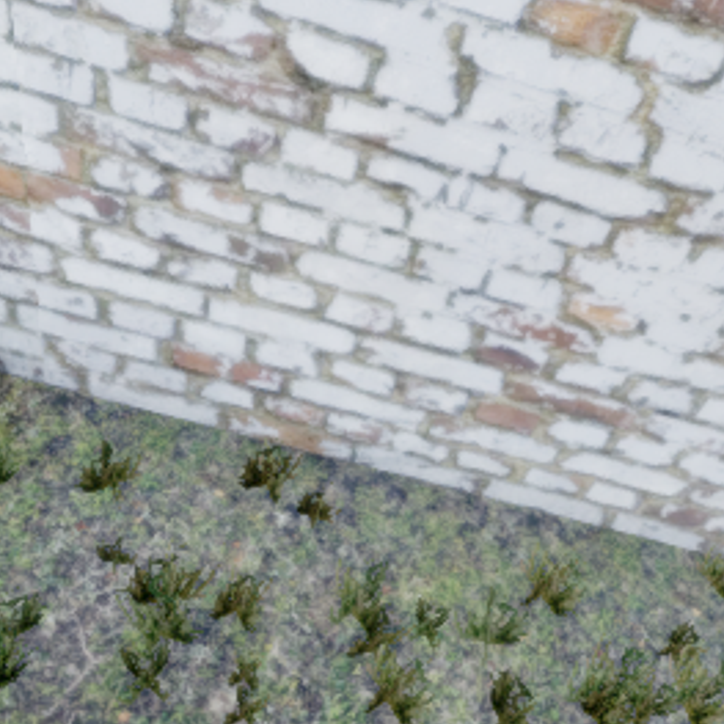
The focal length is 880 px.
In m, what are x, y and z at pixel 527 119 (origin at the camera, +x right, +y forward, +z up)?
(0.71, 3.60, 1.04)

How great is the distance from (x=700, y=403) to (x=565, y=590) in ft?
4.40

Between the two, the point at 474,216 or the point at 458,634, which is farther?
the point at 458,634

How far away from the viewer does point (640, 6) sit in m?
3.12

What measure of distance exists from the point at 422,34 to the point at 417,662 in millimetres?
2998

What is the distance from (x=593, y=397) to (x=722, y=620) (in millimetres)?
1810

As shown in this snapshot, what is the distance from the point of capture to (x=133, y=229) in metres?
4.57

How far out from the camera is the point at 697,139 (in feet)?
11.5

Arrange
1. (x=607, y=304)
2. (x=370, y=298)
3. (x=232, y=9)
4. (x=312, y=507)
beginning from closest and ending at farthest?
(x=232, y=9)
(x=607, y=304)
(x=370, y=298)
(x=312, y=507)

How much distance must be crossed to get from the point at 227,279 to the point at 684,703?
3.48 m

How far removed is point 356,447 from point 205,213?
1.89m

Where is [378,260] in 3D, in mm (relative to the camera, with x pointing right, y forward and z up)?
(103, 4383, 525)

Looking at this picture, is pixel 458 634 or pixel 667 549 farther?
pixel 667 549

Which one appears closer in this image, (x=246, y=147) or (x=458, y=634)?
(x=246, y=147)

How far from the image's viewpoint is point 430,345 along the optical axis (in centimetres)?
477

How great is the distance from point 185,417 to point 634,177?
3214 mm

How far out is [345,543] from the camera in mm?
5378

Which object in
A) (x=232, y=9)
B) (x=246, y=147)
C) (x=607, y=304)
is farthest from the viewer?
(x=607, y=304)

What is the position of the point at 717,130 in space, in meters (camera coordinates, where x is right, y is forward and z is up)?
(1.49, 3.44, 0.97)

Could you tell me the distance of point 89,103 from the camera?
4.03 m

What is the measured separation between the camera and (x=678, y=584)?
18.2 ft

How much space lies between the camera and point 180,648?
4870 mm

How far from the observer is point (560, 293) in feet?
14.1
